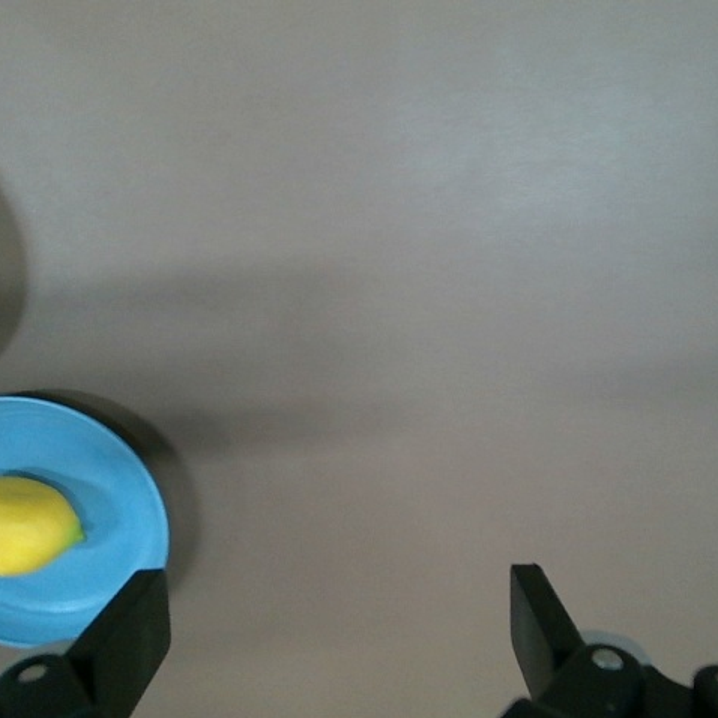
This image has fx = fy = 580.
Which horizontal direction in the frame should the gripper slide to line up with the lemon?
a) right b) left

b)

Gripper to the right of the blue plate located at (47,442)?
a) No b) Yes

b)

